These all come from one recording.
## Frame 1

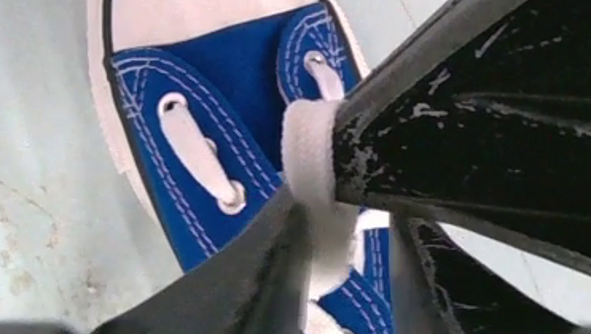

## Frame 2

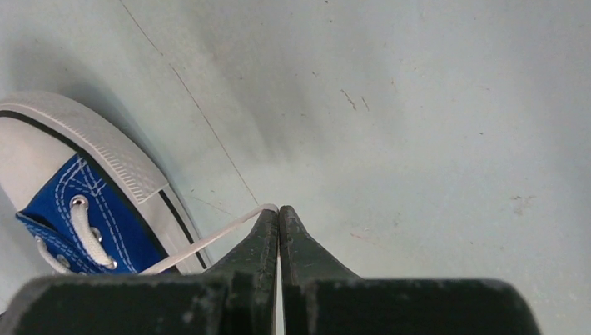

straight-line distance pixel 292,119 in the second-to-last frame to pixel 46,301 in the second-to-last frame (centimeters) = 14.8
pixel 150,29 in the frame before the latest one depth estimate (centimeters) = 21.3
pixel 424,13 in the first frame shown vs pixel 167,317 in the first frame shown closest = pixel 167,317 in the first frame shown
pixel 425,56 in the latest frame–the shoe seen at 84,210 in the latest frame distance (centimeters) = 17.2
